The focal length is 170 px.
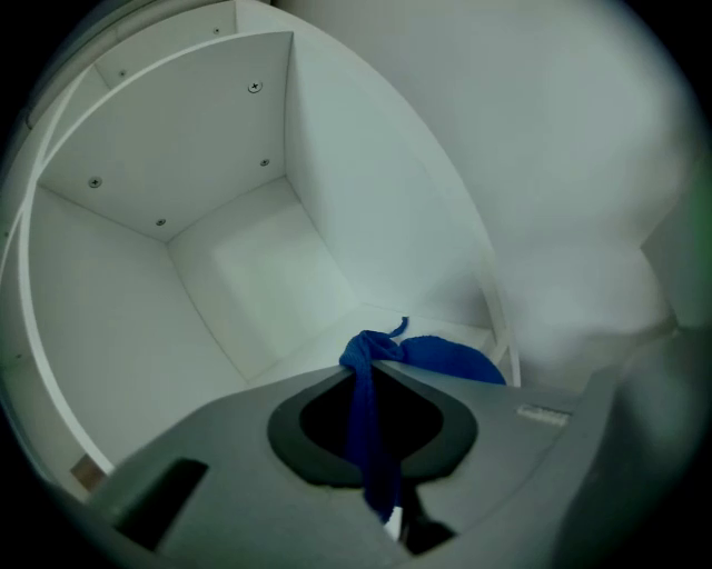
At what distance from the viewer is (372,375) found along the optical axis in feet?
0.317

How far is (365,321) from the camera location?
0.250m

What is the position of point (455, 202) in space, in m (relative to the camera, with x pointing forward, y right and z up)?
(0.088, 0.058, 0.049)

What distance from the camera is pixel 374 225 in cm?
15.9

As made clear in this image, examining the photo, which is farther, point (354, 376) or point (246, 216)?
point (246, 216)

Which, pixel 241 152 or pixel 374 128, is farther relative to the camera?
pixel 241 152

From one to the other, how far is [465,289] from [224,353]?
35.1 centimetres

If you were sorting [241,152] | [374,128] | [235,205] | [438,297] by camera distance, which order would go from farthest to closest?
[235,205], [241,152], [438,297], [374,128]

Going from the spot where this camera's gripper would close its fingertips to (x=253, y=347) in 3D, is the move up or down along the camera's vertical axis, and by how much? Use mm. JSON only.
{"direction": "down", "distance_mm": 57}

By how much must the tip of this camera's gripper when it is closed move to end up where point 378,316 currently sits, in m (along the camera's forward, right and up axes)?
(0.134, 0.020, 0.004)

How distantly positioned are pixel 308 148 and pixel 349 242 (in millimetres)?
129

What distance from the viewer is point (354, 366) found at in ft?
0.330

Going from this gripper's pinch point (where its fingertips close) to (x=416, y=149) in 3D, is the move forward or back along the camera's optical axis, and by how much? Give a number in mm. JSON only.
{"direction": "back", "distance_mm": 26}

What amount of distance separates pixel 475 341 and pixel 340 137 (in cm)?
19.8

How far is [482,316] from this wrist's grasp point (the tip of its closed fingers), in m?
0.090

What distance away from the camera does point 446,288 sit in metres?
0.129

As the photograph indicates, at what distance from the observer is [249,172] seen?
0.208m

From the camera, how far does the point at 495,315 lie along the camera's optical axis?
0.102 metres

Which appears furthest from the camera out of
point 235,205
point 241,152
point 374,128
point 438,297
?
point 235,205

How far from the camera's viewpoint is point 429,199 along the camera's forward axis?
0.097 m

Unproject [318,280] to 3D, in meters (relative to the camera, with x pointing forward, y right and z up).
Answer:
(0.293, -0.073, 0.004)

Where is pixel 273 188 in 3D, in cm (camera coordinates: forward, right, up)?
(26.3, -15.8, 17.3)

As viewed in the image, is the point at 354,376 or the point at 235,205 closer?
the point at 354,376

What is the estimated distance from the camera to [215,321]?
0.226m

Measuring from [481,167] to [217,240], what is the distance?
1.740 ft

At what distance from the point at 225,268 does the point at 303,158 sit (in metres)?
0.210

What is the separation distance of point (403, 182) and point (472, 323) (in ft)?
0.408
